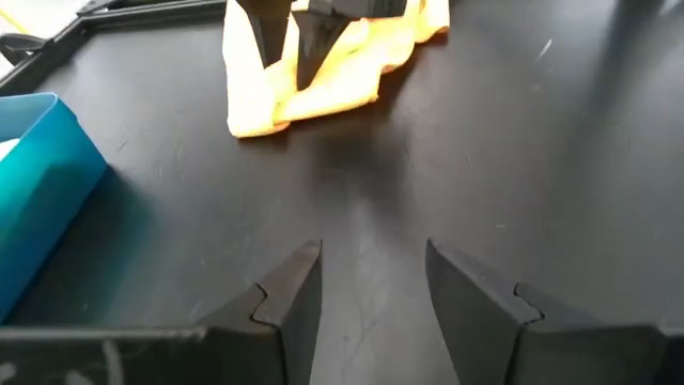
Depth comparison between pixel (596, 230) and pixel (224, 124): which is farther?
Pixel (224, 124).
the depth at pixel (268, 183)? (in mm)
~260 millimeters.
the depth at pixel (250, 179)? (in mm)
~267 millimeters.
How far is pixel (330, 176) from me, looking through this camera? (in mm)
~254 millimeters.
